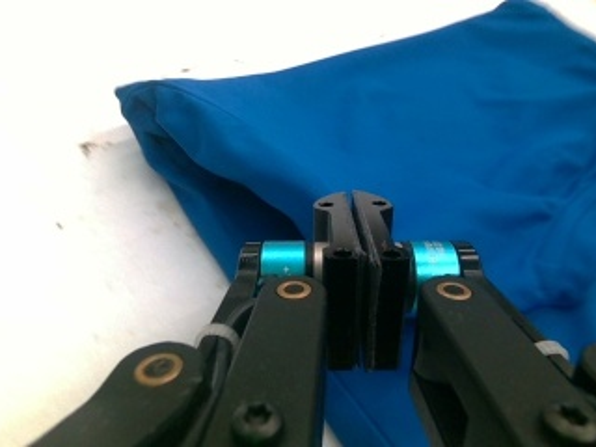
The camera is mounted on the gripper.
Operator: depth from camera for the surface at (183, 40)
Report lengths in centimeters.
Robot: I'd estimate 25.0 centimeters.
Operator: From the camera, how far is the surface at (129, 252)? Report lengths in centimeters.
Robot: Approximately 15.3 centimeters.
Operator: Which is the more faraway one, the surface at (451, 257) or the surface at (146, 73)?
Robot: It would be the surface at (146, 73).
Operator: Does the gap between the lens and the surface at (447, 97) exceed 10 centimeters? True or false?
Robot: True
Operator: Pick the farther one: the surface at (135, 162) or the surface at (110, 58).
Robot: The surface at (110, 58) is further.
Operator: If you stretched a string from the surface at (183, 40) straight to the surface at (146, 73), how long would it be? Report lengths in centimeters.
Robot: Best guess: 4.3 centimeters.
